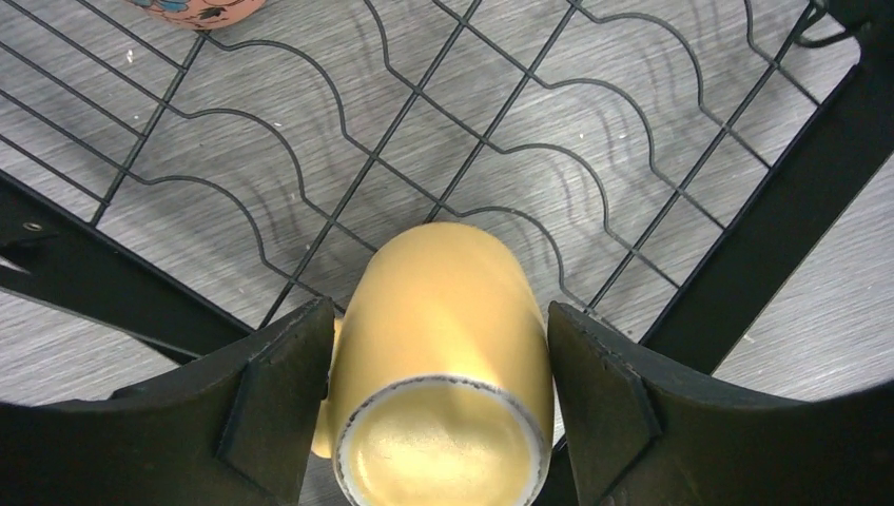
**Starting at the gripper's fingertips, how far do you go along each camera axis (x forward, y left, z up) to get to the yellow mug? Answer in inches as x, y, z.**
(-1.4, 0.0, -1.1)

